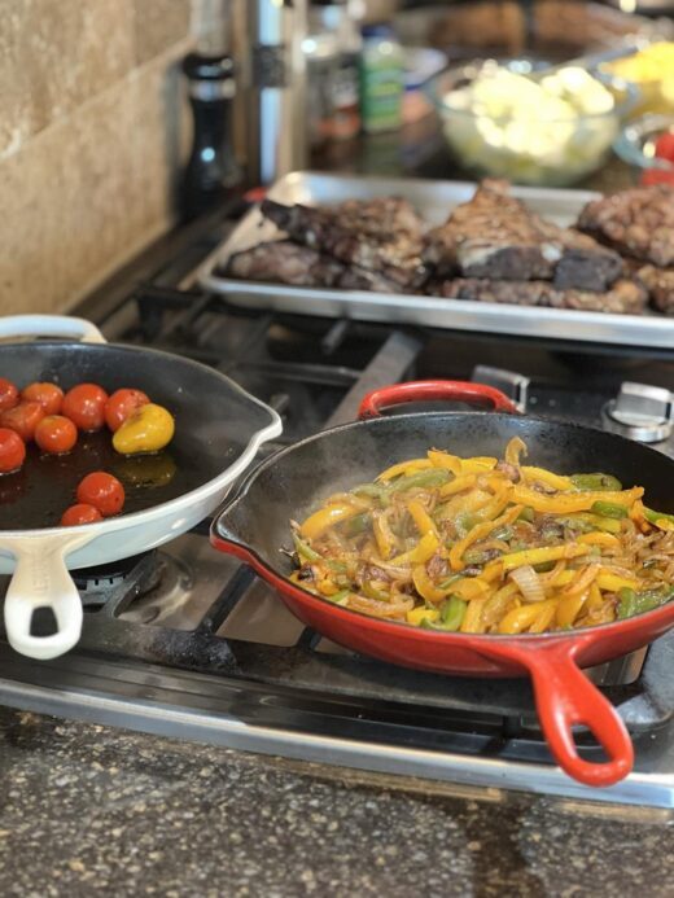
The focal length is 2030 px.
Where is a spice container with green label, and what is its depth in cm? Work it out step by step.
Position in the image: (381, 79)
Edge pixels: (380, 25), (381, 130)
Size in pixels = √((381 − 380)² + (130 − 25)²) = 105 px
Physical size ≈ 13.5 cm
Distance = focal length × physical size / size in pixels = 2030 × 13.5 / 105 = 261.0 cm
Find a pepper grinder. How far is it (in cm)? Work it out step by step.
Position in the image: (209, 134)
Edge pixels: (206, 210), (213, 55)
Size in pixels = √((213 − 206)² + (210 − 55)²) = 155 px
Physical size ≈ 17.5 cm
Distance = focal length × physical size / size in pixels = 2030 × 17.5 / 155 = 229.2 cm
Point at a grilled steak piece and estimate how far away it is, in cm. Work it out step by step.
Position in the image: (546, 296)
Edge pixels: (434, 288), (644, 301)
Size in pixels = √((644 − 434)² + (301 − 288)²) = 210 px
Physical size ≈ 20.1 cm
Distance = focal length × physical size / size in pixels = 2030 × 20.1 / 210 = 194.3 cm
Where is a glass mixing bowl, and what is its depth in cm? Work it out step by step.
Position in the image: (525, 128)
Edge pixels: (440, 115), (613, 141)
Size in pixels = √((613 − 440)² + (141 − 115)²) = 175 px
Physical size ≈ 20.4 cm
Distance = focal length × physical size / size in pixels = 2030 × 20.4 / 175 = 236.6 cm
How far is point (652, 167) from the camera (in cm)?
231.2
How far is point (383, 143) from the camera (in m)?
2.58
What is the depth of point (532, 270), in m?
1.94
